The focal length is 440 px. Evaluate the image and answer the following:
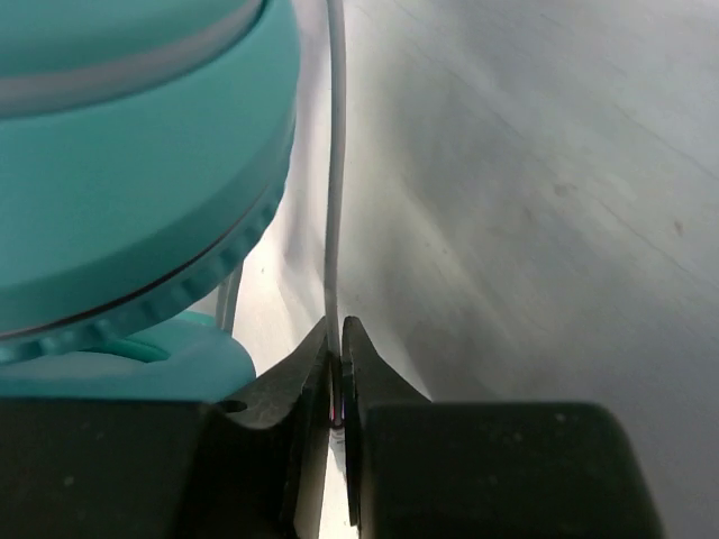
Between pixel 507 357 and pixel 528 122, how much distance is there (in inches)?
2.15

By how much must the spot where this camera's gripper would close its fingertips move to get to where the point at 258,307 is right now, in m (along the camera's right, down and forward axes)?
(-0.066, 0.006, 0.167)

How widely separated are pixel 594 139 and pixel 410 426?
0.074 m

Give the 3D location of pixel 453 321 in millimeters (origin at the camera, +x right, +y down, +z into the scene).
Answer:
(26, 13, 125)

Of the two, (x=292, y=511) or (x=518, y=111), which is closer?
(x=292, y=511)

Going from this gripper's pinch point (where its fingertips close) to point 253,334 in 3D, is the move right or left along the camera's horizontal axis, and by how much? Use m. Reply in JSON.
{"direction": "left", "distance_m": 0.076}

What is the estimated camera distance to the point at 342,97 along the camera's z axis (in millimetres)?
165

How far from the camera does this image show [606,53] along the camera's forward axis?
80 millimetres

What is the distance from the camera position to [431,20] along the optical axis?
0.122 m

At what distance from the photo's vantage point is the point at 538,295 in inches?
3.82

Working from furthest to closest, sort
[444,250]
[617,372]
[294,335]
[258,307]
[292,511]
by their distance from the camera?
[258,307] → [294,335] → [444,250] → [617,372] → [292,511]

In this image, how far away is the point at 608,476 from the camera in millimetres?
32

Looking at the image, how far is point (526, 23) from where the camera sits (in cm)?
9.4

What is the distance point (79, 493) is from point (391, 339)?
5.06 inches

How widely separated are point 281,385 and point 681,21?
9.2 centimetres

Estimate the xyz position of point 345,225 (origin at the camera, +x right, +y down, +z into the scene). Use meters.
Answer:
(-0.006, -0.021, 0.181)

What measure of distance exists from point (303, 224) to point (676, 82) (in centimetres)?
17.4

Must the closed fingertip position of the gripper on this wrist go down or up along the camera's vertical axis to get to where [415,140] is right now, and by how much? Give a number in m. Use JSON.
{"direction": "up", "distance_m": 0.058}

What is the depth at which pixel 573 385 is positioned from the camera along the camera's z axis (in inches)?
3.58

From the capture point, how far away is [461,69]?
0.372ft

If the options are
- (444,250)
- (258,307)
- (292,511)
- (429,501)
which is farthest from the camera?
(258,307)

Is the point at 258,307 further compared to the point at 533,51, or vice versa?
the point at 258,307

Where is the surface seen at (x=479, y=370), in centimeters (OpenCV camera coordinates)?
(3.2, 2.5, 11.6)

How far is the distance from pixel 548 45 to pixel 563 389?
7.2cm

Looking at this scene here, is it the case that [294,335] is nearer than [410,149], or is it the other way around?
[410,149]

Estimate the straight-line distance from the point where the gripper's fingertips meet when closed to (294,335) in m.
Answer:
0.105

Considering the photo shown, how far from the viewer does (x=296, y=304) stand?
0.245 meters
